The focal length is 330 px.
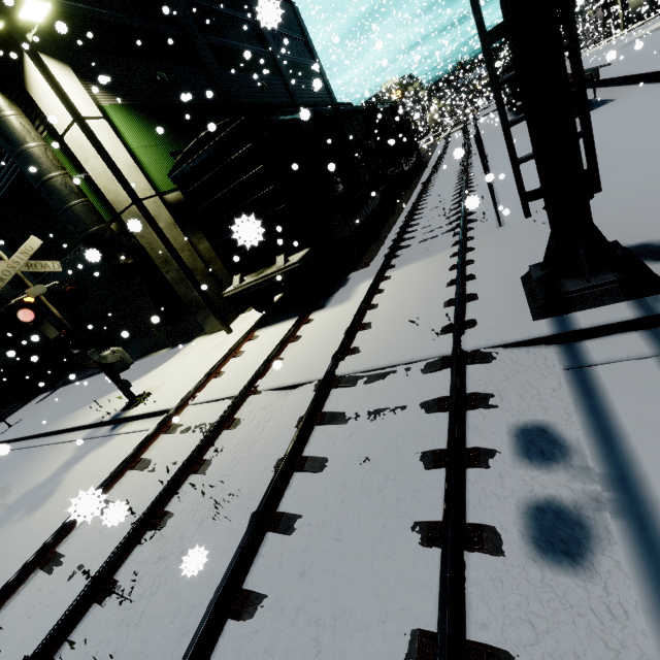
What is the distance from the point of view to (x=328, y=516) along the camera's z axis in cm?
345

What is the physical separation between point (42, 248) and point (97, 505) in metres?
16.5

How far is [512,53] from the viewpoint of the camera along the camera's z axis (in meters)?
3.47

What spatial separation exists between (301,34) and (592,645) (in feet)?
114

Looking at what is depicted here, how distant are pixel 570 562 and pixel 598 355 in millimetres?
2337

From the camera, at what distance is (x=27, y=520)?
23.8 feet

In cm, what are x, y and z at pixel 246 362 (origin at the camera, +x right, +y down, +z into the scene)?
(-206, 81, 820)

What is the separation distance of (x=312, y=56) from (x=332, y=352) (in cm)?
3033

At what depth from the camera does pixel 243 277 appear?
1032cm

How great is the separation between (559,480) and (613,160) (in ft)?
35.1

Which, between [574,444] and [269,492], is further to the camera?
[269,492]

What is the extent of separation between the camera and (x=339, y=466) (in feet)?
12.9

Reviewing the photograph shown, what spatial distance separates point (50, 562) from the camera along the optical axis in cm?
512

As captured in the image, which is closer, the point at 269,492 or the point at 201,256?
the point at 269,492

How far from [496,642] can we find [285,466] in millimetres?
2640

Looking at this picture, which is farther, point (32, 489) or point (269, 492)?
point (32, 489)

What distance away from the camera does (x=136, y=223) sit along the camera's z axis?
2.15 m

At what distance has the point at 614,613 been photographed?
202 centimetres

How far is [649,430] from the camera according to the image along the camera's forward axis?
2855mm

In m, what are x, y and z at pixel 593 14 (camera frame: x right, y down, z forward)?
(51.03, -61.01, 63.91)

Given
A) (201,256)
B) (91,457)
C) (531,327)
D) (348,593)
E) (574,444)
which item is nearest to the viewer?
(348,593)

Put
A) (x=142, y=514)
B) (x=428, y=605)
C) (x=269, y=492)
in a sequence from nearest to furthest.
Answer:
(x=428, y=605), (x=269, y=492), (x=142, y=514)

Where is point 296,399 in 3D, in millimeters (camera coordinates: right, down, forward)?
(-582, 1208, 5727)
